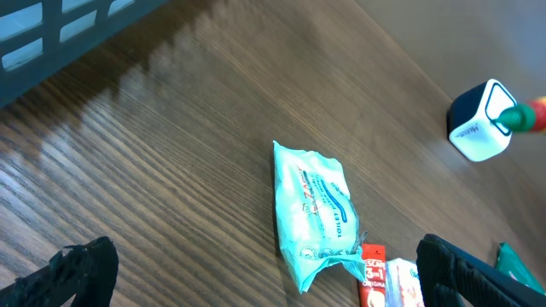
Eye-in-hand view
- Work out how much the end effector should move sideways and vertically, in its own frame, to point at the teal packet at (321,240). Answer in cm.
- 3 cm to the right; 7 cm down
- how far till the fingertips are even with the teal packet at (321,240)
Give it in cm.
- about 8 cm
